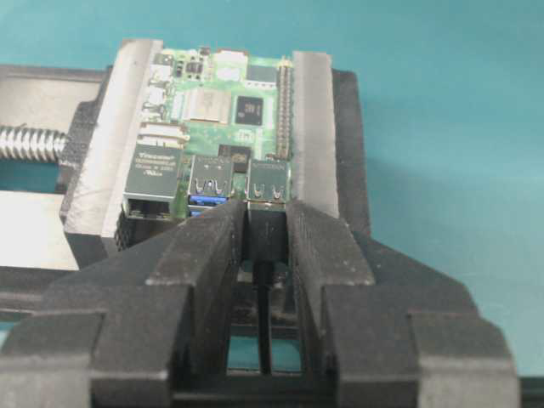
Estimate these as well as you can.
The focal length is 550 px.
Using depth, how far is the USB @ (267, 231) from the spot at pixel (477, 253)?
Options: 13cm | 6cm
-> 13cm
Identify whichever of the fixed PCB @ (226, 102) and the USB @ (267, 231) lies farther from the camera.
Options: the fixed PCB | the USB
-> the fixed PCB
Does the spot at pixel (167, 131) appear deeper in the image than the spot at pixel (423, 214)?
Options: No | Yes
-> No
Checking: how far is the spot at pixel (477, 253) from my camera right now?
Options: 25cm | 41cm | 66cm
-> 25cm
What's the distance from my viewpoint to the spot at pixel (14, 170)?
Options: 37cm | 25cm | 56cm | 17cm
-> 25cm
